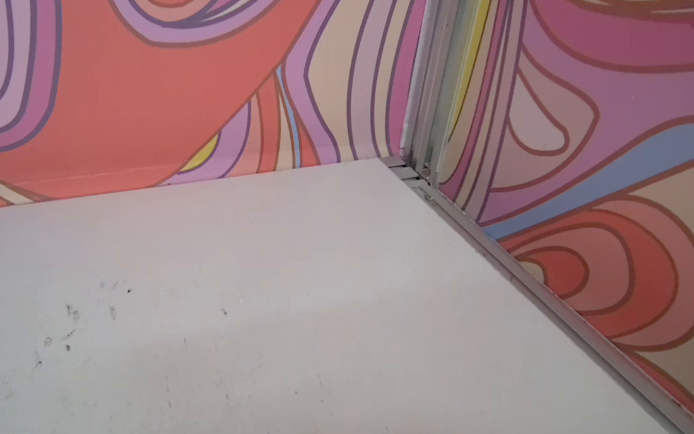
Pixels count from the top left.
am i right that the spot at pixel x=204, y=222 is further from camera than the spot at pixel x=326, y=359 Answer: yes
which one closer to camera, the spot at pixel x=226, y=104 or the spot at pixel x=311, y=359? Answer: the spot at pixel x=311, y=359
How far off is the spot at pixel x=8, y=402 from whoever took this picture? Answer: 7.6in
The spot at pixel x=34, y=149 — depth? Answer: 14.5in
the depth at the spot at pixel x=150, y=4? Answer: 14.3in
